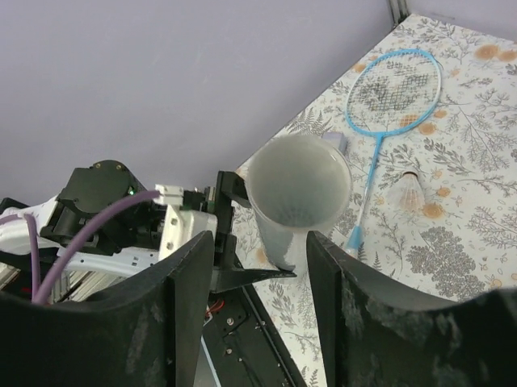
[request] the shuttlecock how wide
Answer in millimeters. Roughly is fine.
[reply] 63 mm
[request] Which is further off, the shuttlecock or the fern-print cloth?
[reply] The shuttlecock
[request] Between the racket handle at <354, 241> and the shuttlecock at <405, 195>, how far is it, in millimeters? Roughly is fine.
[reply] 127 mm
